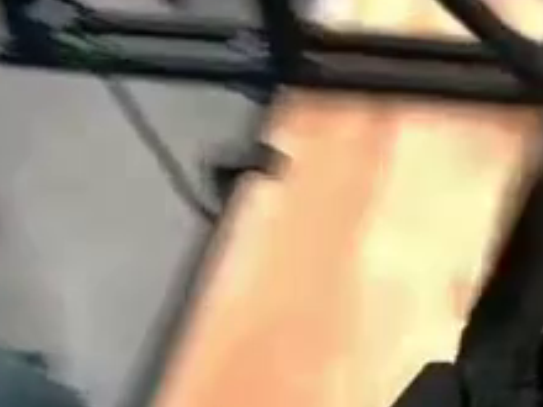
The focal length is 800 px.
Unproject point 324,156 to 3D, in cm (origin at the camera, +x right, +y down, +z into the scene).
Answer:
(4.6, -3.8, 66.3)

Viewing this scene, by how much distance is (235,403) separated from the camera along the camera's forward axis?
0.493 meters

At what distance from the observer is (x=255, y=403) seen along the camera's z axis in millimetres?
491

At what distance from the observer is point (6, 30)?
79.6 centimetres

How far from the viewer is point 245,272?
57.7cm

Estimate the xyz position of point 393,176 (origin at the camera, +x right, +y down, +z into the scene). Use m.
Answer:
(0.097, -0.021, 0.625)

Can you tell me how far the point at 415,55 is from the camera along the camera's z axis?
742 mm

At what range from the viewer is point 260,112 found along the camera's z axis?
0.720 metres

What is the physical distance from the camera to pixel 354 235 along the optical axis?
1.912 feet

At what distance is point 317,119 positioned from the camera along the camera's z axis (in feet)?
2.298

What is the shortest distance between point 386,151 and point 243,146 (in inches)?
4.70

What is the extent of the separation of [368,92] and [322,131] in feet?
0.209

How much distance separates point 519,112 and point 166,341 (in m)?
0.352

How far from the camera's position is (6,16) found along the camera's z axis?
0.787 meters

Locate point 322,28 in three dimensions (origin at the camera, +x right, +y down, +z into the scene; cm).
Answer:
(5.2, -16.7, 78.7)
